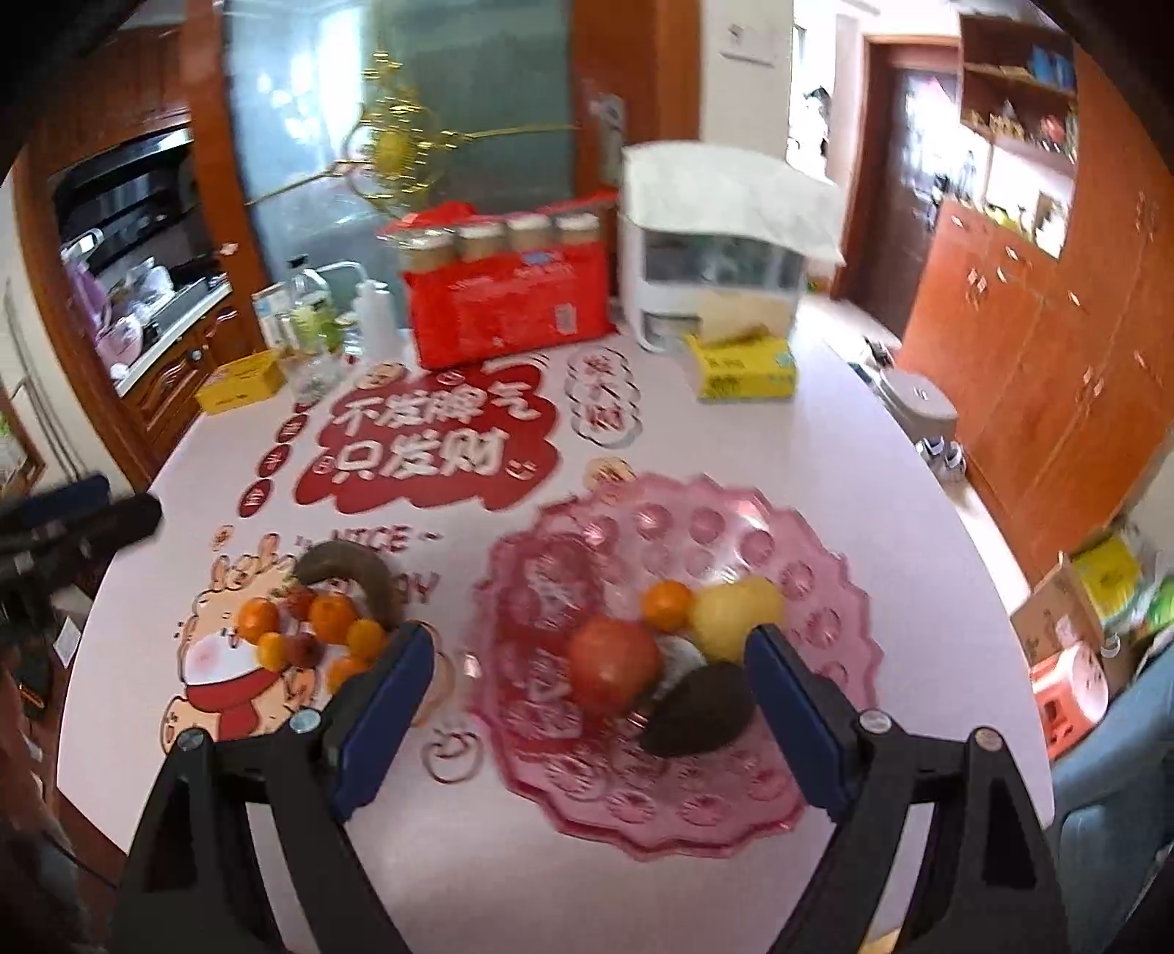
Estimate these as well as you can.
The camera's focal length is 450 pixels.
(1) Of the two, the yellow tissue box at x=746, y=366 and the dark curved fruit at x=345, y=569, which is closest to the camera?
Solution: In this photo, of the yellow tissue box at x=746, y=366 and the dark curved fruit at x=345, y=569, the one closer to the camera is the dark curved fruit.
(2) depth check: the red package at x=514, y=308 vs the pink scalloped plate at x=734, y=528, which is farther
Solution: Of the red package at x=514, y=308 and the pink scalloped plate at x=734, y=528, the one sitting further away is the red package.
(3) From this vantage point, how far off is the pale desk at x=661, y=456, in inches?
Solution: The pale desk at x=661, y=456 sits 18.7 inches from the camera.
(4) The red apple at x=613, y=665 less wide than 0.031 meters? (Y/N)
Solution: N
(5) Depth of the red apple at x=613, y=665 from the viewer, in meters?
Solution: In this image, the depth of the red apple at x=613, y=665 is roughly 0.259 meters.
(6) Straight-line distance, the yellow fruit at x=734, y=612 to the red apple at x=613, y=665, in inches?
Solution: Taking depth into account, the yellow fruit at x=734, y=612 and the red apple at x=613, y=665 are 3.3 inches apart.
